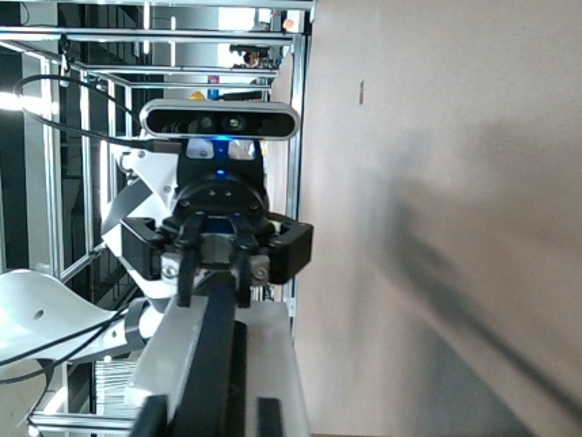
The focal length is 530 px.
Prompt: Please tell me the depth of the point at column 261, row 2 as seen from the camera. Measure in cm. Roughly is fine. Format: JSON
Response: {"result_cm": 128}

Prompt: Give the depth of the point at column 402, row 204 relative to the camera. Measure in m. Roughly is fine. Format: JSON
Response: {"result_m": 0.48}

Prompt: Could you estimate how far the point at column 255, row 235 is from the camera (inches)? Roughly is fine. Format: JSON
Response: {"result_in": 12}

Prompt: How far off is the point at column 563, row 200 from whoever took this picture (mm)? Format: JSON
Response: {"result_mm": 240}

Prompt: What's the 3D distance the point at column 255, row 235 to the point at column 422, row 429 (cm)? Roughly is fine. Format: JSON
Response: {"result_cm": 23}

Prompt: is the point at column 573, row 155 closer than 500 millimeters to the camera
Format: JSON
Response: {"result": true}

